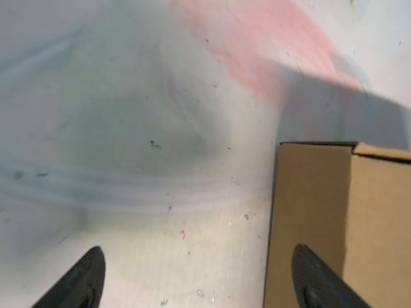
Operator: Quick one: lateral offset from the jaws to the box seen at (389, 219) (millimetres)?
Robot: For the fingers to line up with the box seen at (389, 219), the hand should shift 97 mm to the right.
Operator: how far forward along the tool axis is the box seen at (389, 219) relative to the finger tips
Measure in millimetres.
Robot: Ignoring sideways offset, the box seen at (389, 219) is ahead of the fingertips along the gripper's pointing direction by 19 mm.
